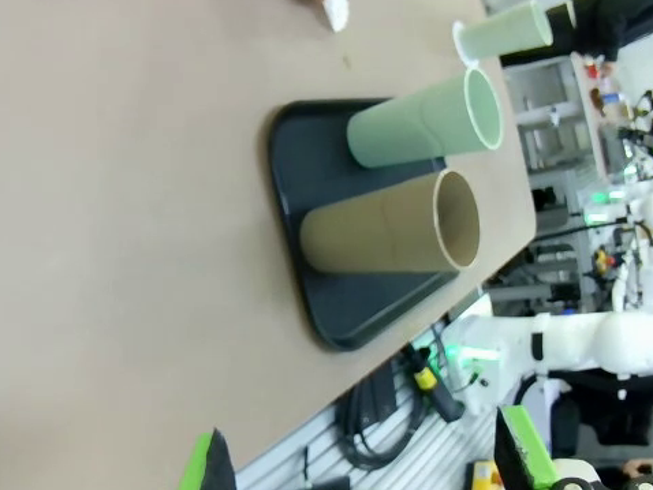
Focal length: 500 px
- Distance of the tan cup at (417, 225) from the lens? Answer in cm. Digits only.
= 38.5
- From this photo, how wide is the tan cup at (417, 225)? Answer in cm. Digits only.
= 7.1
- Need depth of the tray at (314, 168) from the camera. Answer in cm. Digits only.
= 51.5
